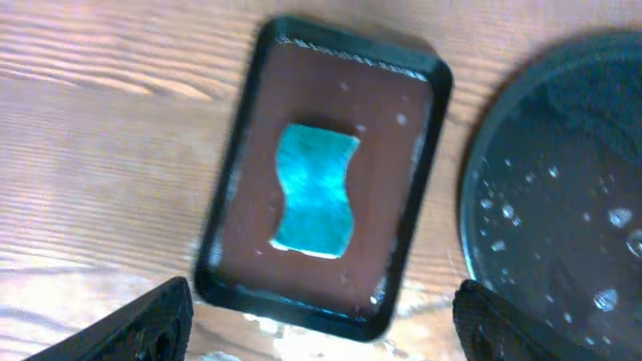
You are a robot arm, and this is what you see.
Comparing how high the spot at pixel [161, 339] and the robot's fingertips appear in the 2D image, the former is lower.
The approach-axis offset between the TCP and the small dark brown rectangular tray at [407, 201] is 216 millimetres.
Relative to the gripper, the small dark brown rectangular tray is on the right.
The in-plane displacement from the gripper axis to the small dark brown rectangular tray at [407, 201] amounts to 85 millimetres right and 91 millimetres down.
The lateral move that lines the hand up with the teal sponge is 6 millimetres left.
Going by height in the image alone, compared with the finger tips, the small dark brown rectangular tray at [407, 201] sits higher.
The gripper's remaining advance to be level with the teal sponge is 198 millimetres.
